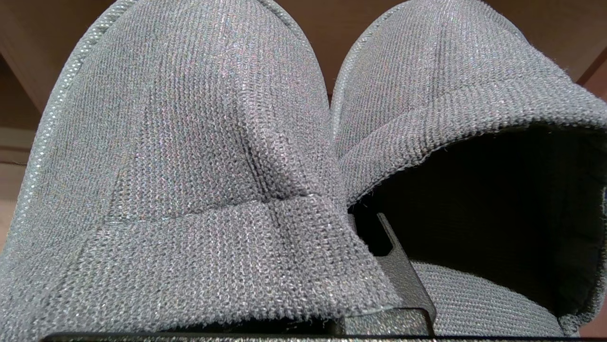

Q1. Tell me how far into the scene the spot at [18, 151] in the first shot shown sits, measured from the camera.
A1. 85.9 cm

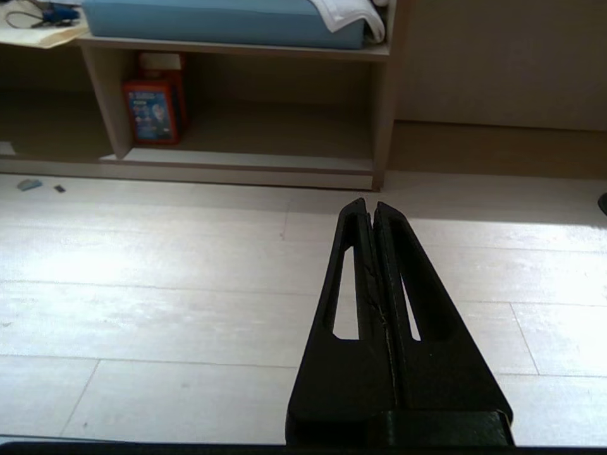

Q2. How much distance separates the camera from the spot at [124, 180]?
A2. 134.1 cm

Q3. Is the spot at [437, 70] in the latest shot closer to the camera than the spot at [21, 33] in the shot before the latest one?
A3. No

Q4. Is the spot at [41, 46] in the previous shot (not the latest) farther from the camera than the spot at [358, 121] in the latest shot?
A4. No

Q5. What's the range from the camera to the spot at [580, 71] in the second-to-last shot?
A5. 61.3 cm

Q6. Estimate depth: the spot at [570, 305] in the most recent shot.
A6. 93.9 cm

